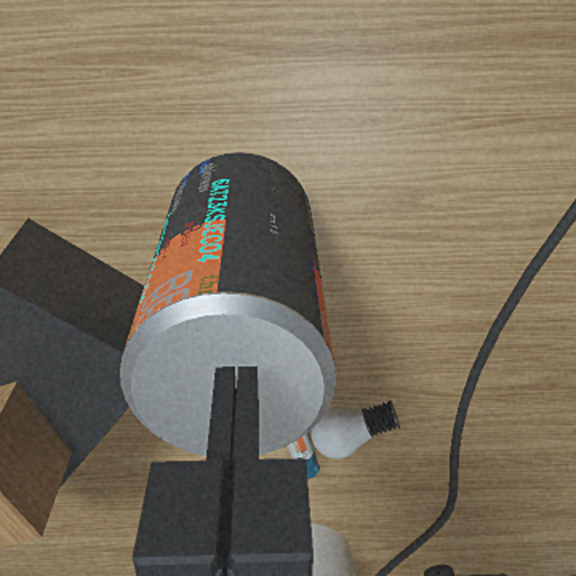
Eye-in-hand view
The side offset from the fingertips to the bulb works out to 0.06 m to the right.
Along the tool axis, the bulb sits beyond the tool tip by 0.11 m.
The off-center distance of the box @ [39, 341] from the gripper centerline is 0.09 m to the left.
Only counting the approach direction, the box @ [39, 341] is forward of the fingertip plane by 0.07 m.
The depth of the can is 0.16 m.
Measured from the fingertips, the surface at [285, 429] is 0.03 m away.
